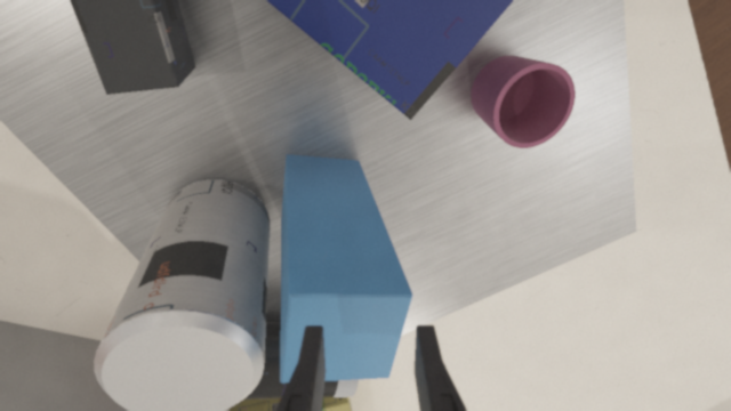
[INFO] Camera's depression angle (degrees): 58
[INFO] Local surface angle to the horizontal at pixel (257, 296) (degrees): 90
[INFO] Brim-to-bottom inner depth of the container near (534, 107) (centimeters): 3.4
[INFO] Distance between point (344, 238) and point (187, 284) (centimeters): 6.8
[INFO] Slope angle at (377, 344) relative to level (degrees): 0
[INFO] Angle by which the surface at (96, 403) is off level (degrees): 90
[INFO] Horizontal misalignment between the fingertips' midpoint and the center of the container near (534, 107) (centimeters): 12.2
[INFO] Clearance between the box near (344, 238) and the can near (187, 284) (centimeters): 0.7
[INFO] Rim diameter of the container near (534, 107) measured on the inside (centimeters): 4.2
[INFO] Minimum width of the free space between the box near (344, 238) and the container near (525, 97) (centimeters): 7.8
